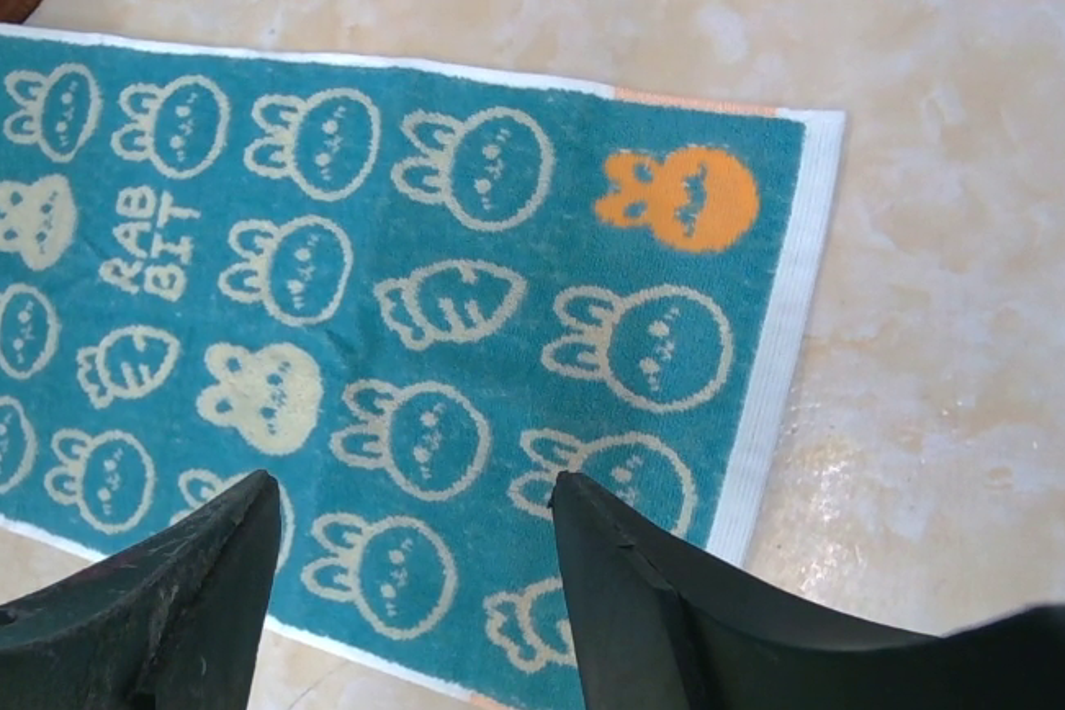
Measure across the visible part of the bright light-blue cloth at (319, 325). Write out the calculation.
Actual size ≈ 25.4 cm
Edge pixels: (280, 624), (354, 59)
Apparent size = √((354 − 280)² + (624 − 59)²) = 570 px
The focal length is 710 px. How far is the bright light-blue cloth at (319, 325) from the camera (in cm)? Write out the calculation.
Distance from the camera = focal length × actual size ÷ apparent size = 710 × 25.4 ÷ 570 = 31.6 cm
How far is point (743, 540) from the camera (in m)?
0.259
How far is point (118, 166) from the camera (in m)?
0.351
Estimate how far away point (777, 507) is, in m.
0.256
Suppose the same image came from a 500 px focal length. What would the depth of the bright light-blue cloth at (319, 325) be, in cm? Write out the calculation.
Distance from the camera = focal length × actual size ÷ apparent size = 500 × 25.4 ÷ 570 = 22.3 cm
